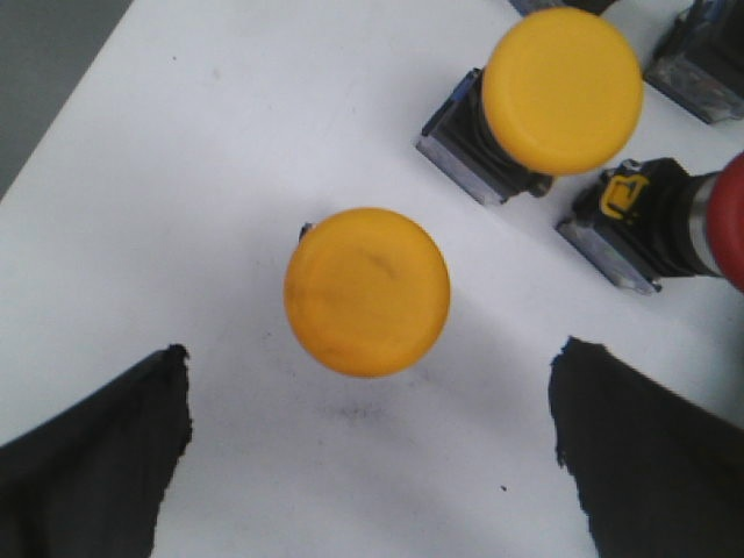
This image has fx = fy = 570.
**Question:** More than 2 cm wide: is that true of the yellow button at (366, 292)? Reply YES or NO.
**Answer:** YES

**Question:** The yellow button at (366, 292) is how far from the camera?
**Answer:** 128 mm

